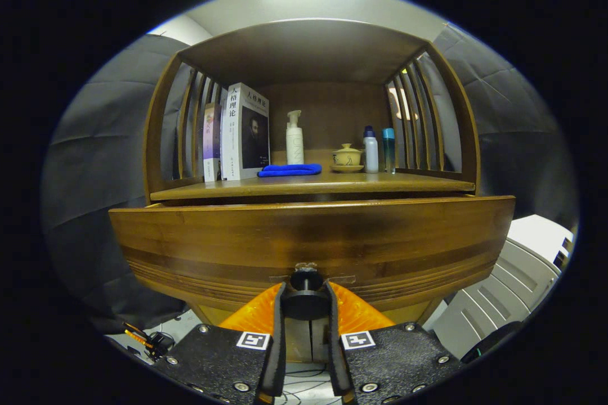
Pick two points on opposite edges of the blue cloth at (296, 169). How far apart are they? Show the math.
Physical span ≈ 14.1 cm
Edge pixels: (260, 171), (321, 168)
Span in pixels = √((321 − 260)² + (171 − 168)²) = 61 px
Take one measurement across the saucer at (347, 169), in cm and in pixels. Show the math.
Physical span ≈ 7.5 cm
Edge pixels: (331, 169), (362, 169)
Span in pixels = 362 − 331 = 31 px
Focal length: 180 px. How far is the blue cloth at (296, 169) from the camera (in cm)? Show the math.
Distance = focal length × physical span / span in pixels = 180 × 14.1 / 61 = 41.6 cm
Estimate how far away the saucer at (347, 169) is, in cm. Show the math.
Distance = focal length × physical span / span in pixels = 180 × 7.5 / 31 = 43.5 cm
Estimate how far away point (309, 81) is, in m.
0.465
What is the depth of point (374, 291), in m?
0.155
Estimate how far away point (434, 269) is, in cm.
14.7
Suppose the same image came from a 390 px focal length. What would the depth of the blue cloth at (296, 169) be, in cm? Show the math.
Distance = focal length × physical span / span in pixels = 390 × 14.1 / 61 = 90.1 cm
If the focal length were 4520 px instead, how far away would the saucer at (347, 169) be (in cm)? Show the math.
Distance = focal length × physical span / span in pixels = 4520 × 7.5 / 31 = 1093.5 cm
